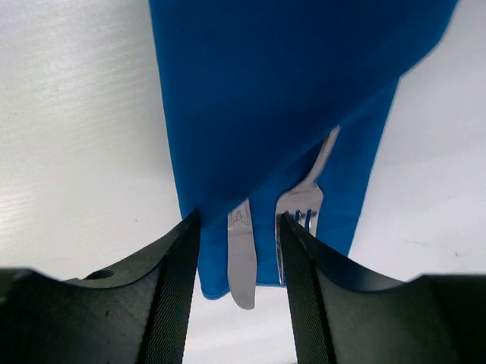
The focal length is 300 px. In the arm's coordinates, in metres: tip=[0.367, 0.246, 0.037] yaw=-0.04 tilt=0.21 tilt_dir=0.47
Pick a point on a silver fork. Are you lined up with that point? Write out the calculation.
Silver fork: at (301, 201)
Where the gripper would land: (237, 210)
Offset right in the picture ≈ 0.036 m
Offset up in the picture ≈ -0.004 m
Picture right, in the arm's axes = (cos(yaw), sin(yaw)) = (cos(-0.04), sin(-0.04)) = (0.999, -0.040)
Picture up, in the arm's axes = (-sin(yaw), cos(yaw)) = (0.040, 0.999)
Move = offset right * picture right + offset up * picture up = 0.036 * (0.999, -0.040) + (-0.004) * (0.040, 0.999) = (0.036, -0.005) m
Target = tip + move = (0.367, 0.246) + (0.036, -0.005) = (0.403, 0.241) m
Distance to move = sqrt(0.036^2 + (-0.005)^2) = 0.036 m
Lined up (within 0.02 m)? 0.036 >= 0.02, so no
